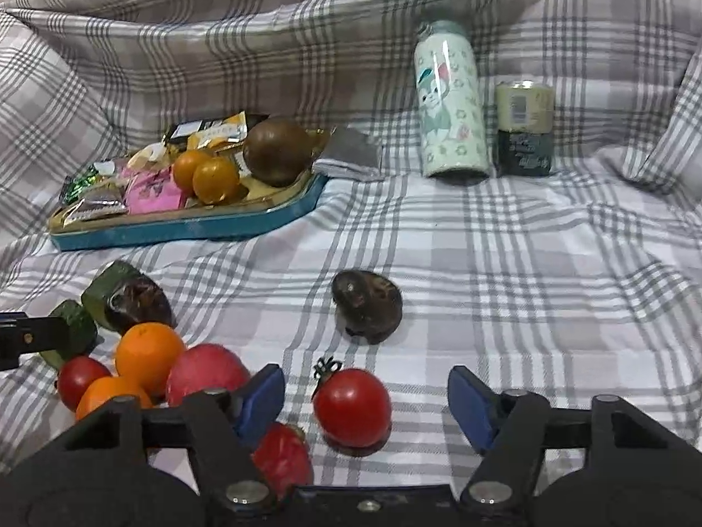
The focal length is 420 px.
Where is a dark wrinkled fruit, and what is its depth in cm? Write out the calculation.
Pixel: (367, 299)
Edge pixels: (357, 270), (383, 340)
Apparent span = sqrt((383 - 357)**2 + (340 - 270)**2) = 75 px
Physical span ~ 4.0 cm
Distance from the camera = focal length * physical span / apparent span = 420 * 4.0 / 75 = 22.4 cm
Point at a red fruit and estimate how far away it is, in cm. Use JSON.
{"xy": [207, 364], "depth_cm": 17.1}
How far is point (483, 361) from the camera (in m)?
0.200
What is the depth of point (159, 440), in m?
0.078
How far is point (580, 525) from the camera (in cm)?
4.5
